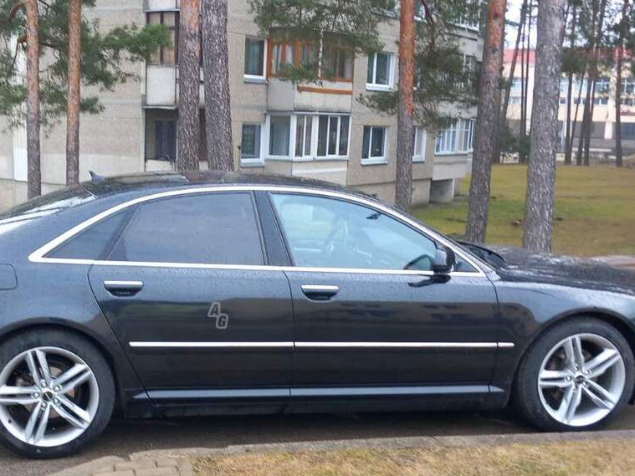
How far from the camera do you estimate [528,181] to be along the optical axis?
676 inches

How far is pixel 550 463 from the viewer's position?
18.0 feet

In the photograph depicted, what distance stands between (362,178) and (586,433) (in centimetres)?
3261

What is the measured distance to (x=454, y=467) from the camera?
210 inches

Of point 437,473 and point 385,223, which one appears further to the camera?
point 385,223

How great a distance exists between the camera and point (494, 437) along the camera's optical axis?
232 inches

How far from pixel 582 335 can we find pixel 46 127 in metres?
26.2

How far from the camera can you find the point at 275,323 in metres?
5.82

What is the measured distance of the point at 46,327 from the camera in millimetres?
5481

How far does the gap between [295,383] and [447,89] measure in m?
18.1

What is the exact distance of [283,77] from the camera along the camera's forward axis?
22451 millimetres

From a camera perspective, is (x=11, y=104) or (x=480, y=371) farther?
(x=11, y=104)

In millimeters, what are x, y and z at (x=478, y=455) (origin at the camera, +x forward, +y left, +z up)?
(5552, -902, -1227)

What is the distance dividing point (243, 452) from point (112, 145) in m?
26.9

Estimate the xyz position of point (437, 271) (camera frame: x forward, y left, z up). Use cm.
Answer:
(620, -74, -21)

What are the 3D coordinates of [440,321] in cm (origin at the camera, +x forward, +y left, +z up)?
(614, -75, -52)

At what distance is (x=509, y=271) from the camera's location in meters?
6.51

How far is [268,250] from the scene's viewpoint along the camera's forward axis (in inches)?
234

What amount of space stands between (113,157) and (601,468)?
27523mm

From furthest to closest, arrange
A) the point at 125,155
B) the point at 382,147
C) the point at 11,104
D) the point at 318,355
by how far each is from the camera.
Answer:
the point at 382,147
the point at 125,155
the point at 11,104
the point at 318,355

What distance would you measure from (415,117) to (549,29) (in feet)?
32.8

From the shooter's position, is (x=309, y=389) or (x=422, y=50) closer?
(x=309, y=389)

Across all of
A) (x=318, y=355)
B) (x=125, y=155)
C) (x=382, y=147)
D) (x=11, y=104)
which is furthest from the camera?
(x=382, y=147)
